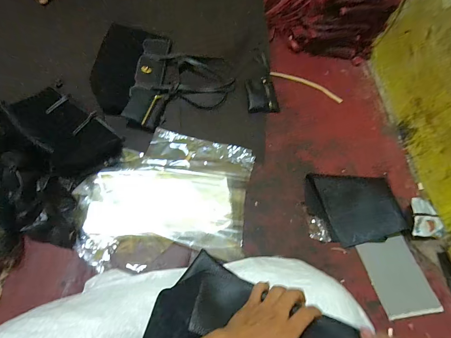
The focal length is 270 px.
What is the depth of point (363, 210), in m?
0.697
